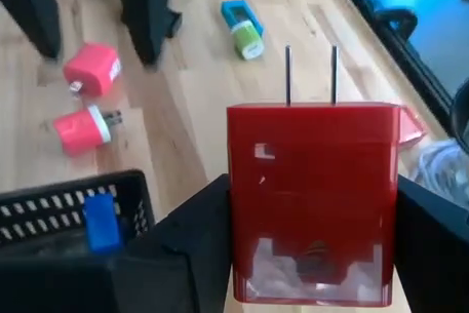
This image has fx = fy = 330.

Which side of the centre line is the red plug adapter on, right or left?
Right.
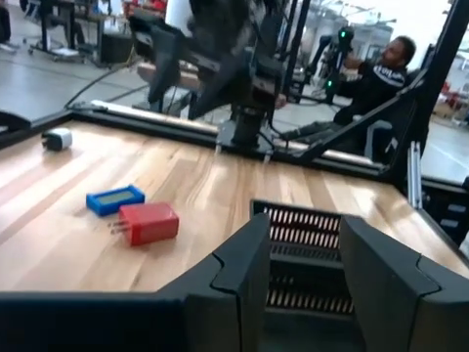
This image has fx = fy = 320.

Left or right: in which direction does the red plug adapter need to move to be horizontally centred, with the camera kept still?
Right.
